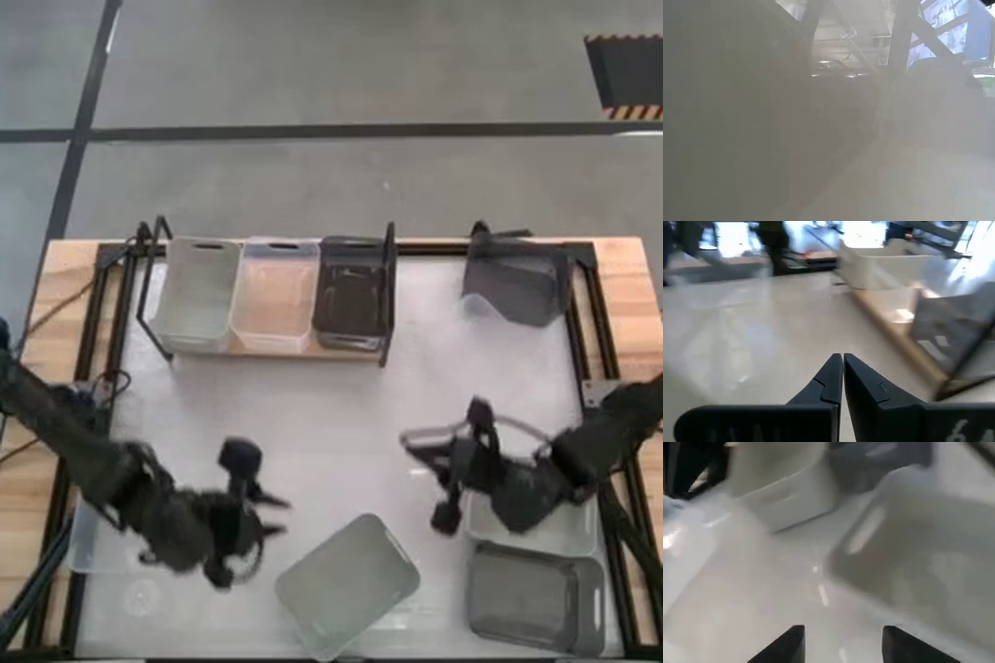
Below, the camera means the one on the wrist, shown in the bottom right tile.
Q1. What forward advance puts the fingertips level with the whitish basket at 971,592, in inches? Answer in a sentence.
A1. Along where the gripper points, the separation between its tips and the whitish basket at 971,592 is 6.5 inches.

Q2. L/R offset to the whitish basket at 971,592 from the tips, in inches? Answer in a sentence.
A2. The left-right offset of the whitish basket at 971,592 with respect to the end effector is 5.4 inches to the right.

